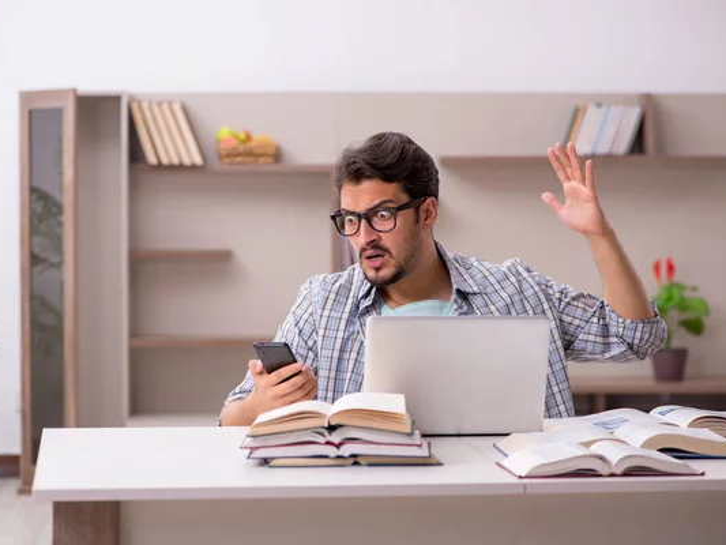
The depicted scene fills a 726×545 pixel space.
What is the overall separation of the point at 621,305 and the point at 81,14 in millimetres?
3553

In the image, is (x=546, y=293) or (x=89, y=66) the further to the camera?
(x=89, y=66)

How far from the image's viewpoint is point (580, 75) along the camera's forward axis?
5109mm

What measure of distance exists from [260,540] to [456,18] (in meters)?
3.90

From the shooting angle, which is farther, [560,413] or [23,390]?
[23,390]

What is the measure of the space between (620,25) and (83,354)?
3.10 m

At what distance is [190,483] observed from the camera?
61.2 inches

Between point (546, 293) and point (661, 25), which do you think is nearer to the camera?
point (546, 293)

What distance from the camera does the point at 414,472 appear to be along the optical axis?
5.39ft

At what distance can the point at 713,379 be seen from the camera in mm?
4672

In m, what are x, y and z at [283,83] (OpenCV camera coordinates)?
(-0.39, -0.93, 5.02)

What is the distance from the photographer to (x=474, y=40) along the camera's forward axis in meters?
5.08

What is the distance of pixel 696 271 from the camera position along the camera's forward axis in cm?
476

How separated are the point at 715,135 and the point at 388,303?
281 centimetres

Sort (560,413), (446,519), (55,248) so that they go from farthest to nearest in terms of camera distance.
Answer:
(55,248) → (560,413) → (446,519)

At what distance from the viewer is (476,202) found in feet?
15.5

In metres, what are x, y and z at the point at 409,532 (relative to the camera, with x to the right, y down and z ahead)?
(0.07, 0.41, 1.63)

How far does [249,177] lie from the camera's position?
15.5 ft

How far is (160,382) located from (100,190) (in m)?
0.96

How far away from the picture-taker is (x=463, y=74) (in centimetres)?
507

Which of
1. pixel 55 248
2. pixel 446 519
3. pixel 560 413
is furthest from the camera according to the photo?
pixel 55 248

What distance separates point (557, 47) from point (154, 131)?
6.71 feet

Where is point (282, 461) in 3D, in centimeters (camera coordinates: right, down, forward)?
(-13, 31, 166)
